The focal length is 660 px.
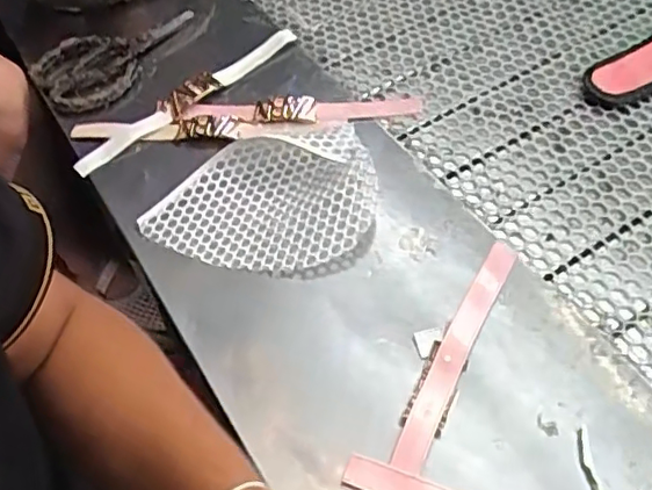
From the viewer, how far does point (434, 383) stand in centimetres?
45.4

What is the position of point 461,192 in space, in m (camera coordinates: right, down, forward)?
(0.120, -0.047, 0.583)

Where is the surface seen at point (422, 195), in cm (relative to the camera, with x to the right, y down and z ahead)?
(8.1, -4.1, 55.0)

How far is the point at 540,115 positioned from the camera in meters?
0.628

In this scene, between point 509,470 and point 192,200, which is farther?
point 192,200

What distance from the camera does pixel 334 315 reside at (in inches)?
19.62

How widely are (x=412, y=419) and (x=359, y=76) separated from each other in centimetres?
38.2

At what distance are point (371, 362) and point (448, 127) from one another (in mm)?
269

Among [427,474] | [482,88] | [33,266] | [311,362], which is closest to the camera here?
[33,266]

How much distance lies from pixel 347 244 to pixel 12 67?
0.426m

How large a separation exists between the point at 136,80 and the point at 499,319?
0.425 m

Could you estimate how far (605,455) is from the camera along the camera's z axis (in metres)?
0.418

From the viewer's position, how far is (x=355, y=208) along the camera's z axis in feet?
1.736

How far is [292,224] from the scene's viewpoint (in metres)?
0.537

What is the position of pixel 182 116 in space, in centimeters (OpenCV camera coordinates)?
(-13.8, -12.3, 63.3)

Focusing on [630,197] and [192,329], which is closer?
[192,329]

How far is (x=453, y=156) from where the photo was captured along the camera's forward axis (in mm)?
610

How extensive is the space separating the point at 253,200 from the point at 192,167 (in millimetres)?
69

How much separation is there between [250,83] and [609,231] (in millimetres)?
361

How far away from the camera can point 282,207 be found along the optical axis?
54.9 centimetres

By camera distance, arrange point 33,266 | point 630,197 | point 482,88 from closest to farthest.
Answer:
point 33,266
point 630,197
point 482,88

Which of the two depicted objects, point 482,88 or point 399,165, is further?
point 482,88

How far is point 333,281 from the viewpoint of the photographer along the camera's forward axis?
0.517m
